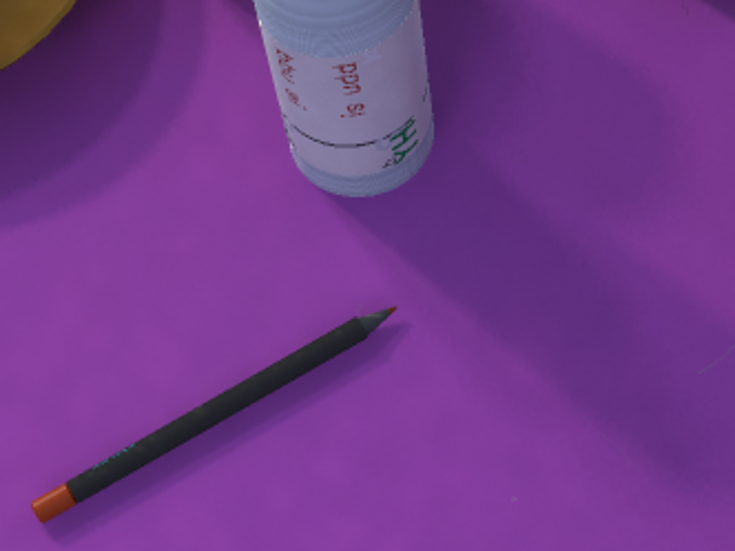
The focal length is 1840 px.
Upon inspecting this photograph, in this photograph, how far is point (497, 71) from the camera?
2.372 feet

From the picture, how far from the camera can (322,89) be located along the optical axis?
2.104 ft

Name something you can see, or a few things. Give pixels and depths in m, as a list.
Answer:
- bottle [342,21]: 0.609 m
- pen [206,414]: 0.655 m

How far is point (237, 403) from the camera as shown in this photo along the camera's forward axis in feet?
2.155

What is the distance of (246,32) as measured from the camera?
74.4 cm

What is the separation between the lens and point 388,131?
669mm

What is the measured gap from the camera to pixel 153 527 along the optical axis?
0.645 metres
